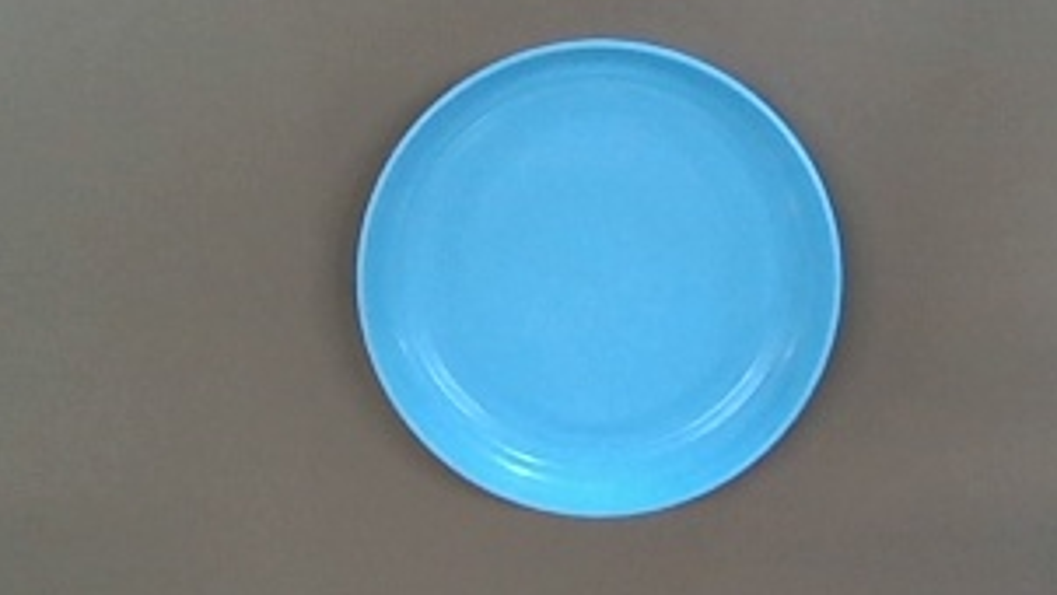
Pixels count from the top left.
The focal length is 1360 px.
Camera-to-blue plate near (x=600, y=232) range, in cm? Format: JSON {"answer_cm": 57.0}
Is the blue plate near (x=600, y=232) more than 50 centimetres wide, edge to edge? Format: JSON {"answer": false}
